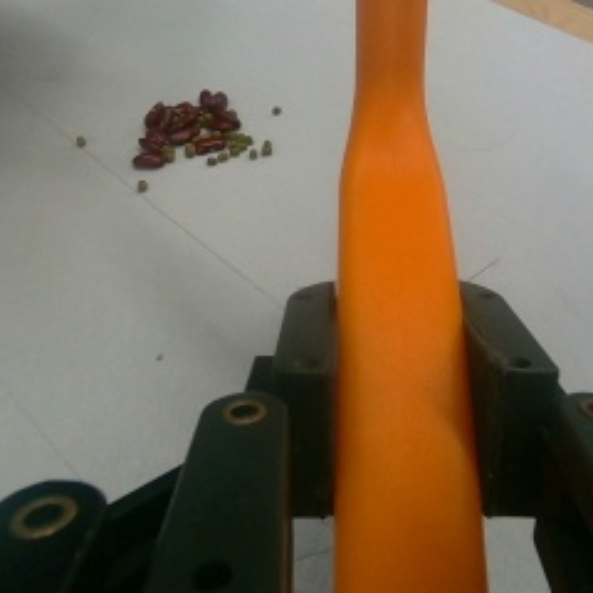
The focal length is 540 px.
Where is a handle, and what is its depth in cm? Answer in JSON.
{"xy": [399, 307], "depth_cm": 9.3}
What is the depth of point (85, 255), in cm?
22.6
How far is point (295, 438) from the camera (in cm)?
7.8
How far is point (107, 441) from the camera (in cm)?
17.9
